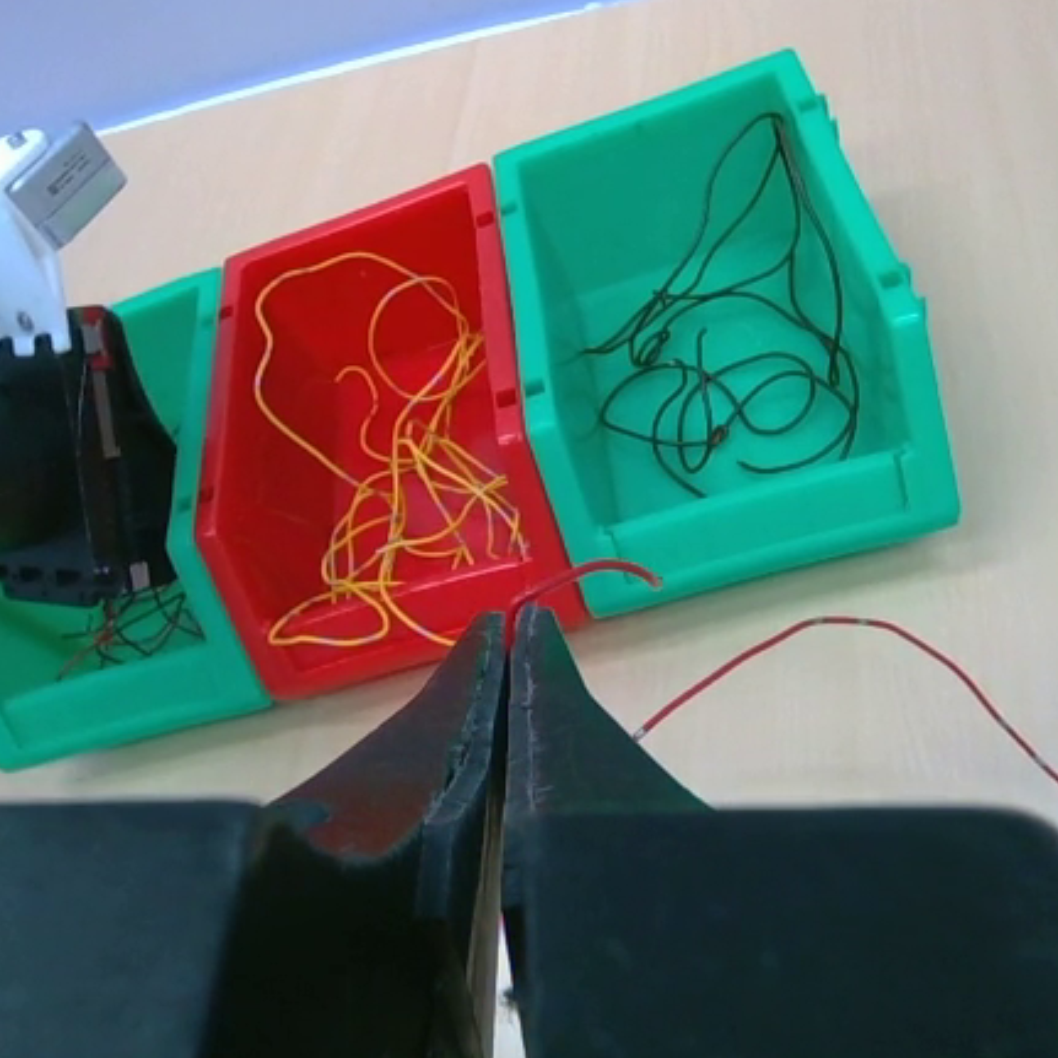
How wide must the gripper open to fit around the green plastic bin at 602,197, in cm? Roughly is fine. Use a full sentence.
From the image, the width of the green plastic bin at 602,197 is estimated at 12 centimetres.
For the log: distance between the green plastic bin at 602,197 and the red plastic bin at 268,504, in cm? Roughly is fine. Use a full sentence.
The red plastic bin at 268,504 lies at a distance from the green plastic bin at 602,197 of about 18 centimetres.
